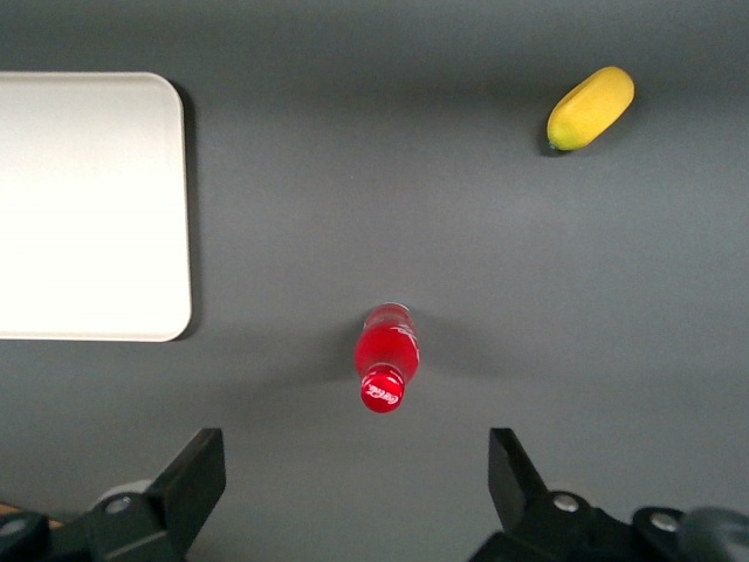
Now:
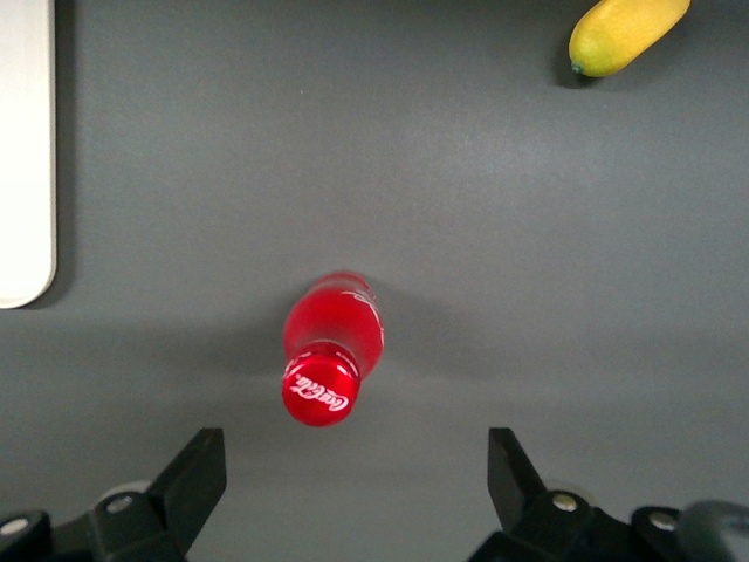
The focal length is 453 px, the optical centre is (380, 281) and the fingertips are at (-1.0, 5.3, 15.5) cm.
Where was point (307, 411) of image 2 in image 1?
[375, 404]
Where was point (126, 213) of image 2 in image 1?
[235, 270]
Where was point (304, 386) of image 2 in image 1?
[373, 391]
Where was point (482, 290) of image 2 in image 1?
[493, 312]
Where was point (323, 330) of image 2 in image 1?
[380, 356]
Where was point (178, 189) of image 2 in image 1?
[268, 251]
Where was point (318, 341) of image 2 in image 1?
[379, 364]
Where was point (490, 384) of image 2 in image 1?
[504, 381]
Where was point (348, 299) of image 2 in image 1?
[394, 332]
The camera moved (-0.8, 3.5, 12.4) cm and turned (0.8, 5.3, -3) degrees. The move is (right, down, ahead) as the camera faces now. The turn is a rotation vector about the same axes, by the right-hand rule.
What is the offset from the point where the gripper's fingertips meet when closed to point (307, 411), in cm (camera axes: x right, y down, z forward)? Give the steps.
In image 1: (375, 404)
Lens distortion: small
Corrected for the turn = (375, 404) rotated by (-0.8, -5.3, 3) degrees = (326, 410)
Shift in x = 326 - 307 = 19 px
Pixels from centre = 326 - 380 = -54 px
Depth = (focal length * move right - pixels from centre * move ahead) / shift = (453 * (-0.8) - (-54) * 12.4) / 19 = (-362.4 - (-669.6)) / 19 = 307.2 / 19 = 16.2 cm
Right of the camera = (x - centre x) * depth / focal length = (307 - 380) * 16.2 / 453 = -2.6 cm
Down from the camera = (y - centre y) * depth / focal length = (411 - 281) * 16.2 / 453 = 4.6 cm
From the fingertips = (right, down, depth) - fingertips = (-2.6, 4.6, 16.2) - (-1.0, 5.3, 15.5) = (-1.6, -0.7, 0.7) cm
If I closed now, would that point be between the fingertips? maybe
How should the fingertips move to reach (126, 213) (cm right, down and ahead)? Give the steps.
In image 1: (235, 270)
Lens distortion: small
Corrected for the turn = (235, 270) rotated by (-0.8, -5.3, 3) degrees = (188, 267)
Shift in x = 188 - 126 = 62 px
Pixels from centre = 188 - 380 = -192 px
Depth = (focal length * move right - pixels from centre * move ahead) / shift = (453 * (-0.8) - (-192) * 12.4) / 62 = (-362.4 - (-2380.8)) / 62 = 2018.4 / 62 = 32.6 cm
Right of the camera = (x - centre x) * depth / focal length = (126 - 380) * 32.6 / 453 = -18.3 cm
Down from the camera = (y - centre y) * depth / focal length = (213 - 281) * 32.6 / 453 = -4.9 cm
From the fingertips = (right, down, depth) - fingertips = (-18.3, -4.9, 32.6) - (-1.0, 5.3, 15.5) = (-17.3, -10.2, 17.1) cm
If I closed now, would that point be between the fingertips? no
